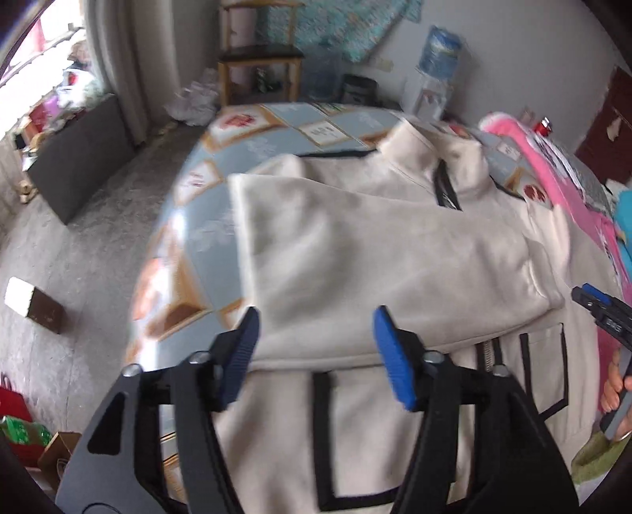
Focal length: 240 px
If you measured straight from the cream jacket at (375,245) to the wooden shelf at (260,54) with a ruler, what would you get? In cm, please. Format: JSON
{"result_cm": 117.4}

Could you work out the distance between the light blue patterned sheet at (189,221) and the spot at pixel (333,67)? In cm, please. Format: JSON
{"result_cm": 161.0}

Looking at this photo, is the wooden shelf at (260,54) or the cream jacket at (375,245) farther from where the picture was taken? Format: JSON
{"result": "wooden shelf"}

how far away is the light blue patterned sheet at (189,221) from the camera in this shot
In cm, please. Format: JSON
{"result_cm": 23.9}

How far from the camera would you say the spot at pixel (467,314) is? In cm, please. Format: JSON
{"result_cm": 19.4}

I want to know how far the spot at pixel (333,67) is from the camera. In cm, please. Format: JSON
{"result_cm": 127.8}

